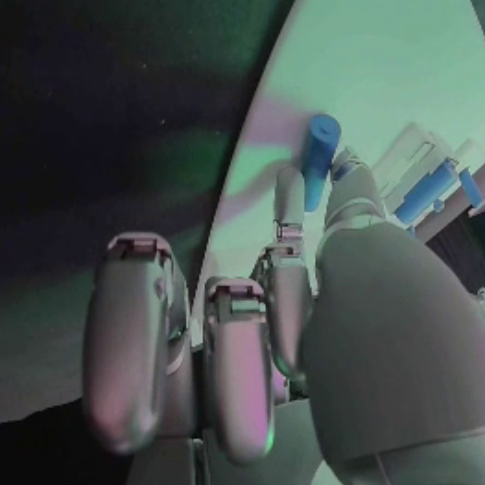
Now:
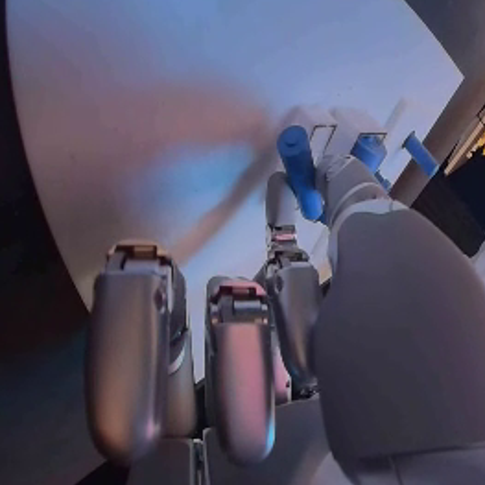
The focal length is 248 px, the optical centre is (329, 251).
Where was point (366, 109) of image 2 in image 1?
[446, 138]
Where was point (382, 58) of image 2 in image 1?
[469, 104]
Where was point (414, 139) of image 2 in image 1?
[467, 173]
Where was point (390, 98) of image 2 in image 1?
[462, 135]
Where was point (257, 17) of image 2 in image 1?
[423, 56]
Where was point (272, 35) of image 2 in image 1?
[424, 70]
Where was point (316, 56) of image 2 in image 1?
[437, 92]
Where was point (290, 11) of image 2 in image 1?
[438, 59]
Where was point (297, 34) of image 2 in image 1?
[435, 74]
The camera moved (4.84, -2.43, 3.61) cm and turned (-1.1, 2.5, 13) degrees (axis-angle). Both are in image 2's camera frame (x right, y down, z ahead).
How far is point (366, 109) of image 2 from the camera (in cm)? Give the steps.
Match in image 1: (446, 138)
Lens distortion: too large to triangulate
Depth by eye ≈ 16.2 cm
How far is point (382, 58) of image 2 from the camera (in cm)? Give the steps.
Match in image 1: (469, 104)
Lens distortion: too large to triangulate
Depth by eye ≈ 13.3 cm
